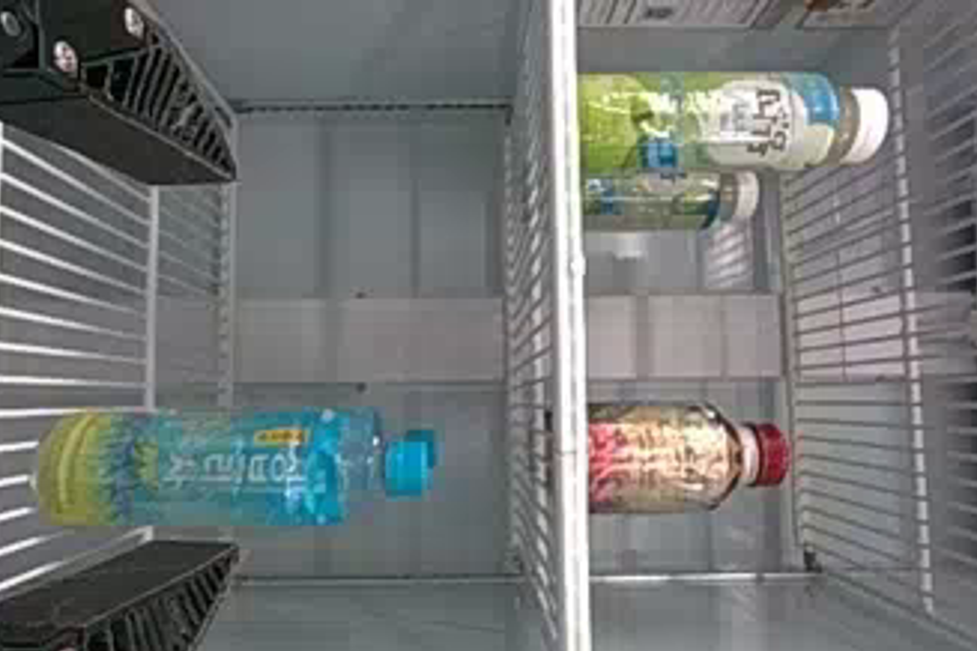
I need the width of the bottle near (132, 470). I need it in centimeters.
=> around 5.8cm
Need depth of the bottle near (132, 470) from the camera. I need it in centimeters.
=> around 34.0cm
Along whichever side is longest, how long is the bottle near (132, 470)? I need it in centimeters.
=> around 20.9cm
